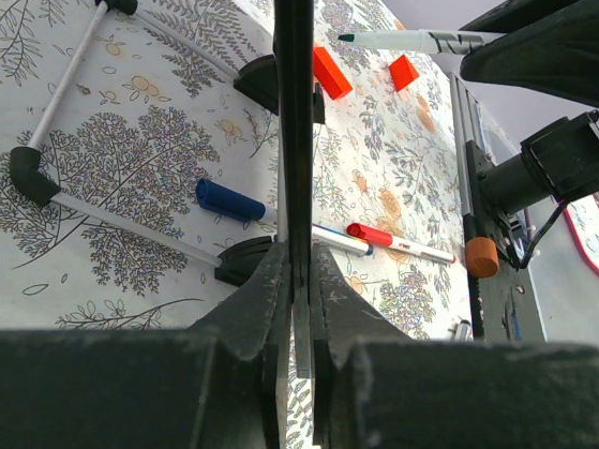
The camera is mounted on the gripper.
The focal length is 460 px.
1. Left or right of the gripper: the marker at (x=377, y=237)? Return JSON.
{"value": "right"}
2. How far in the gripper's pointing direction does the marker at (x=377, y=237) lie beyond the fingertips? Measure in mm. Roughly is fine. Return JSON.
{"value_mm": 116}
